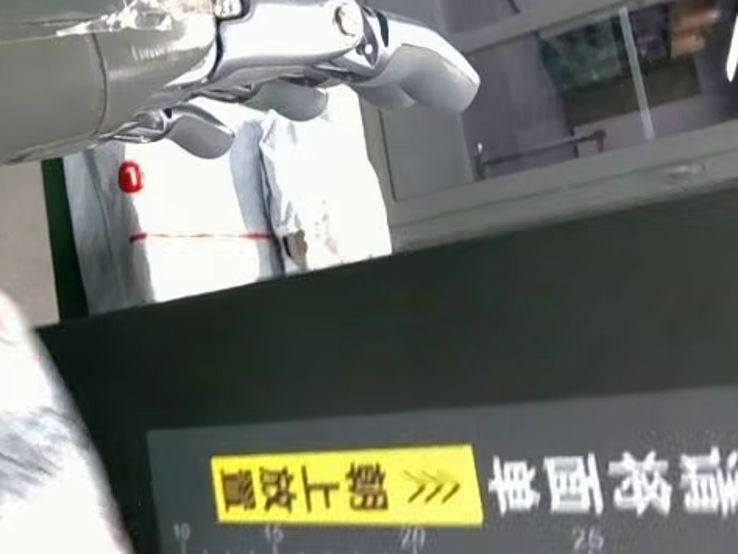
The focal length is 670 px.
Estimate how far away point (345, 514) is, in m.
0.208
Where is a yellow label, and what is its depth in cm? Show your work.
Location: (376, 486)
Edges: (347, 451), (347, 525)
Size in pixels = 525 - 451 = 74 px
Physical size ≈ 2.3 cm
Distance from the camera = focal length * physical size / size in pixels = 670 * 2.3 / 74 = 20.8 cm
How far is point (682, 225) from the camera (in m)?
0.166
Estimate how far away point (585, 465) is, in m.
0.175
